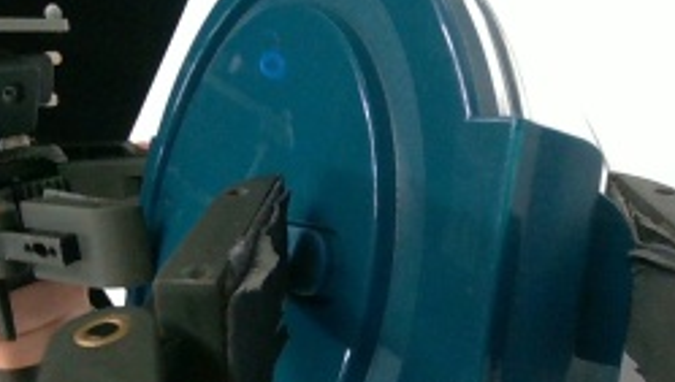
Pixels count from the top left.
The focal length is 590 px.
Which one is more distant from the lens: the spot at pixel x=109, y=258 or the spot at pixel x=440, y=109?
Farther: the spot at pixel x=109, y=258

Please report the distance between the lens and the spot at pixel x=475, y=285.
Roughly 66 millimeters.

What distance separates the spot at pixel x=109, y=258 from the spot at pixel x=440, y=109?
About 121 millimeters, straight-line.

Camera-to-spot at pixel x=416, y=1 range?
The camera is 81 millimeters from the spot at pixel x=416, y=1.

